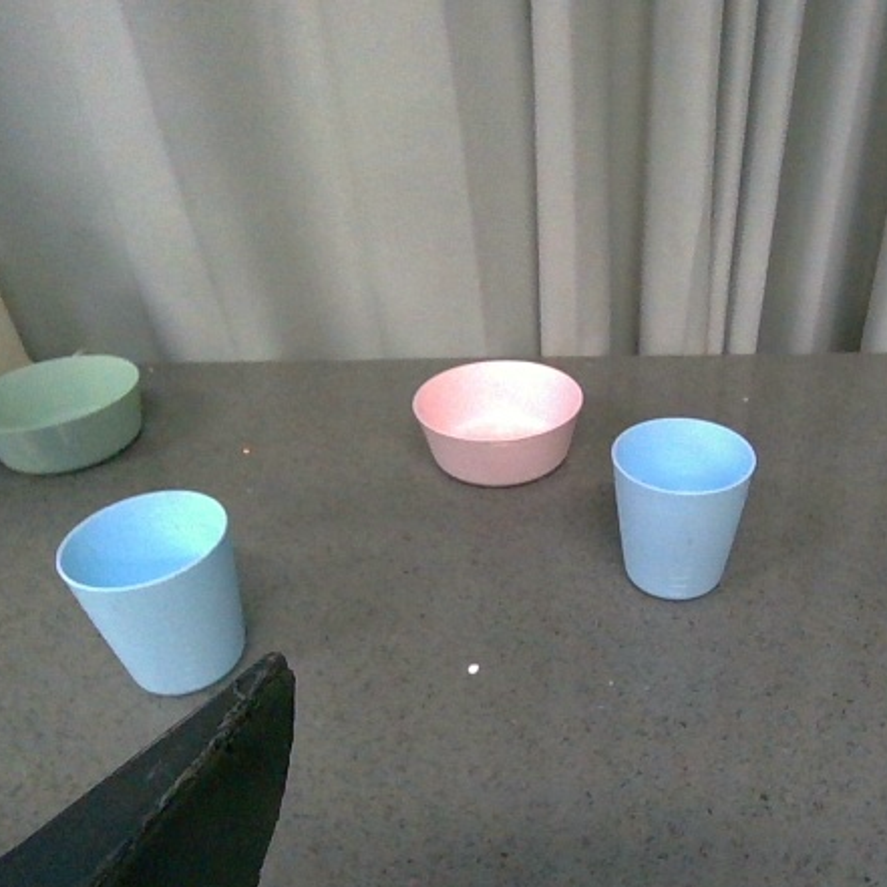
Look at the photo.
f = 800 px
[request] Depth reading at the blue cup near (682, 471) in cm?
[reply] 47.7
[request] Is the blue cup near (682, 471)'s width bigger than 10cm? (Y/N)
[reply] N.
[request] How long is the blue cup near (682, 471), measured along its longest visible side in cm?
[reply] 10.5
